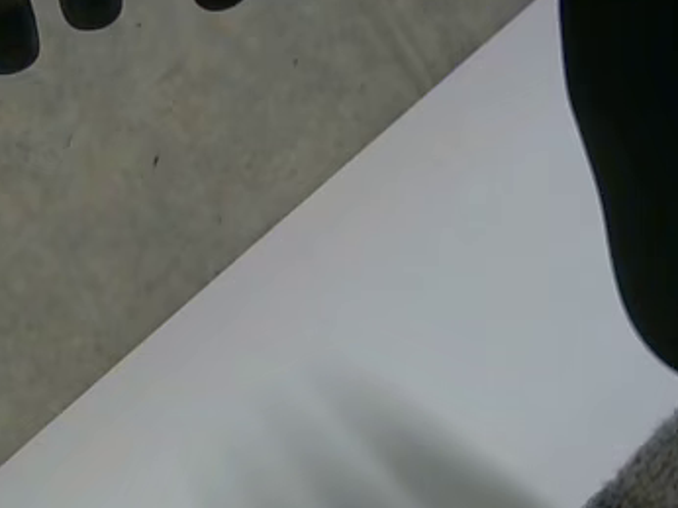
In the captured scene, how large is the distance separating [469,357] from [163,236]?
0.334 metres

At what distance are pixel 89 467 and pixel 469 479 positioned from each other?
0.966 feet

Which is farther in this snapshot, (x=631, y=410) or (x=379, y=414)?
(x=379, y=414)

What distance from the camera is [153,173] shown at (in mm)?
575

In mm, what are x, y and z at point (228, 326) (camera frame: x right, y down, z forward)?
(-74, 48, 506)

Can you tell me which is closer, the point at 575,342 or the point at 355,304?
the point at 575,342

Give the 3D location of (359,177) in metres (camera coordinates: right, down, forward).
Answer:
(0.014, -0.055, 0.574)

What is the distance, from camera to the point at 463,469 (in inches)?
10.48

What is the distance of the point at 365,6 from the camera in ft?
1.991

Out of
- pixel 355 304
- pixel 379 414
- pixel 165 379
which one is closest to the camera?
pixel 379 414

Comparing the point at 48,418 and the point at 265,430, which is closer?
the point at 265,430

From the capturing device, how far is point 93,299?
0.580 metres

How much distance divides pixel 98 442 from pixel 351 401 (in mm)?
227

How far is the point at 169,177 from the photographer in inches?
22.83

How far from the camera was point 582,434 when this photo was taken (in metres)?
0.249

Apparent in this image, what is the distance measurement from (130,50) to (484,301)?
13.54 inches

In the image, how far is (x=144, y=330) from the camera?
59.7 centimetres

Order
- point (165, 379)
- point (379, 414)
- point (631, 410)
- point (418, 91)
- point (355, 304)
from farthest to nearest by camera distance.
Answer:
point (418, 91), point (165, 379), point (355, 304), point (379, 414), point (631, 410)

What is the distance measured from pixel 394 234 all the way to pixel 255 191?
0.182 metres

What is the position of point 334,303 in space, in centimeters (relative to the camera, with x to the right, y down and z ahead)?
(-0.4, 2.8, 43.3)

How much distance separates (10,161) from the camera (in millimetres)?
540

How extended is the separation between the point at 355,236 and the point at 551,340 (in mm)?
211

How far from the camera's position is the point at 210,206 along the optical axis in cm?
59.5
